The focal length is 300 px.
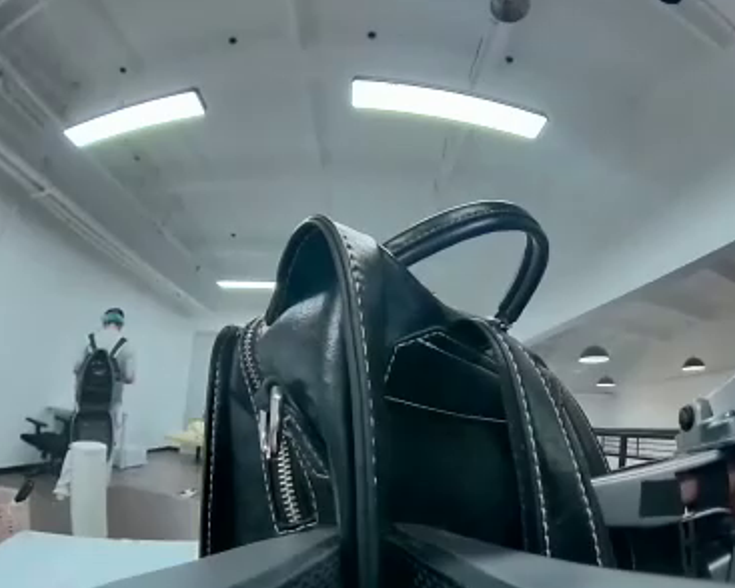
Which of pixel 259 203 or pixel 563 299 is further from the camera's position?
pixel 259 203

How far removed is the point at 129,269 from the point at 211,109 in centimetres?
256.6

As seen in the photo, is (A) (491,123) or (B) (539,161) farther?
(B) (539,161)

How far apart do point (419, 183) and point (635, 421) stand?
8013 millimetres

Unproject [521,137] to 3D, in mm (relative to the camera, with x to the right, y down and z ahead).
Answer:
(1527, -1661, 2881)

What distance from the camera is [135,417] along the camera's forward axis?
363.6 centimetres

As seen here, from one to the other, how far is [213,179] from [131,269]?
1746mm

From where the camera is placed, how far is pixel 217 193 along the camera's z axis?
3.971m

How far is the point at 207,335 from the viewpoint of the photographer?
5.381 m

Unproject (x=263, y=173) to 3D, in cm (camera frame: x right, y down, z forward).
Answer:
(-125.8, -153.6, 368.7)

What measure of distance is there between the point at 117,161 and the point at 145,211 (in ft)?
2.613

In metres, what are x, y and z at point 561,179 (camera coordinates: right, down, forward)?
(2.232, -1.450, 3.261)

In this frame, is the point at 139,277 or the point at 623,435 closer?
the point at 623,435

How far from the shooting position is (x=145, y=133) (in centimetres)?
290.2

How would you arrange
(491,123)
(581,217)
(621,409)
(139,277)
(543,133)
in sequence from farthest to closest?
(621,409), (139,277), (581,217), (543,133), (491,123)

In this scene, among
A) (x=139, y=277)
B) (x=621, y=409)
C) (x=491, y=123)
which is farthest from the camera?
(x=621, y=409)

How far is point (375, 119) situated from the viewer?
296.4cm

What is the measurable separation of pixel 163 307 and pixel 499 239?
5.579 meters

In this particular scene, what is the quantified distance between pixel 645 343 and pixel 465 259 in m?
5.587

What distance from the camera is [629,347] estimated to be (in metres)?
6.229

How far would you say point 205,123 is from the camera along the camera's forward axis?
2.916m

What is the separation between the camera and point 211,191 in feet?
12.886

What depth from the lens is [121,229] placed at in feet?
10.719
